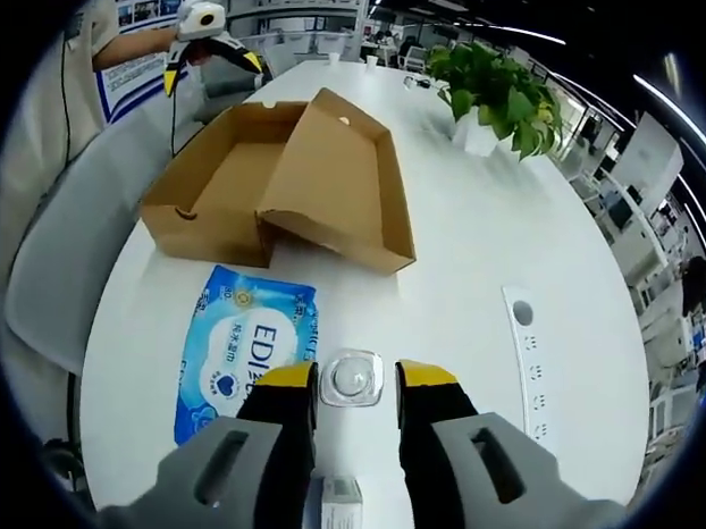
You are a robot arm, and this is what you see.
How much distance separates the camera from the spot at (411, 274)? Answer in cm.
28.0 centimeters
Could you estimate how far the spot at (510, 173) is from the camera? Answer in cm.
49.1 centimeters
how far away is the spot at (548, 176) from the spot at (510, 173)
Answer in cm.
26.3 centimeters
